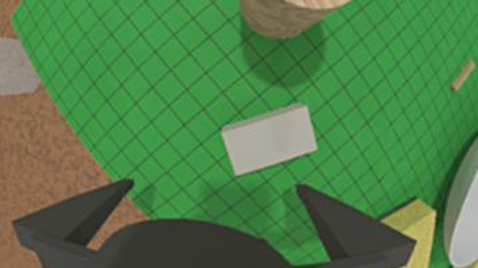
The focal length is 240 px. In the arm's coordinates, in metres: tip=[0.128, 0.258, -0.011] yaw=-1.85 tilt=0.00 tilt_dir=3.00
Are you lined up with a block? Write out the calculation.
Block: pixel (269, 139)
Going straight down, the gripper lands at: (217, 162)
Error right in the picture ≈ 0.034 m
Error up in the picture ≈ 0.023 m
Picture right, in the arm's axes = (cos(yaw), sin(yaw)) = (cos(-1.85), sin(-1.85)) = (-0.276, -0.961)
Picture up, in the arm's axes = (-sin(yaw), cos(yaw)) = (0.961, -0.276)
Move = error right × picture right + error up × picture up = 0.034 × (-0.276, -0.961) + 0.023 × (0.961, -0.276) = (0.013, -0.039) m
New position = tip + move = (0.128, 0.258) + (0.013, -0.039) = (0.141, 0.219) m
Distance to move = √(0.013² + (-0.039)²) = 0.041 m
Lined up (within 0.02 m)? 0.041 ≥ 0.02, so no
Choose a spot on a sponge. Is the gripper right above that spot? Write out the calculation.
Sponge: pixel (416, 226)
Going straight down, the gripper lands at: (217, 162)
Error right in the picture ≈ 0.166 m
Error up in the picture ≈ -0.051 m
Picture right, in the arm's axes = (cos(yaw), sin(yaw)) = (cos(-1.85), sin(-1.85)) = (-0.276, -0.961)
Picture up, in the arm's axes = (-sin(yaw), cos(yaw)) = (0.961, -0.276)
Move = error right × picture right + error up × picture up = 0.166 × (-0.276, -0.961) + (-0.051) × (0.961, -0.276) = (-0.095, -0.145) m
New position = tip + move = (0.128, 0.258) + (-0.095, -0.145) = (0.033, 0.113) m
Distance to move = √((-0.095)² + (-0.145)²) = 0.173 m
Lined up (within 0.02 m)? 0.173 ≥ 0.02, so no
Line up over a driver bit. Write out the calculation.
Driver bit: pixel (462, 76)
Going straight down, the gripper lands at: (217, 162)
Error right in the picture ≈ 0.229 m
Error up in the picture ≈ 0.077 m
Picture right, in the arm's axes = (cos(yaw), sin(yaw)) = (cos(-1.85), sin(-1.85)) = (-0.276, -0.961)
Picture up, in the arm's axes = (-sin(yaw), cos(yaw)) = (0.961, -0.276)
Move = error right × picture right + error up × picture up = 0.229 × (-0.276, -0.961) + 0.077 × (0.961, -0.276) = (0.011, -0.241) m
New position = tip + move = (0.128, 0.258) + (0.011, -0.241) = (0.139, 0.017) m
Distance to move = √(0.011² + (-0.241)²) = 0.241 m
Already lined up (within 0.02 m)? 0.241 ≥ 0.02, so no
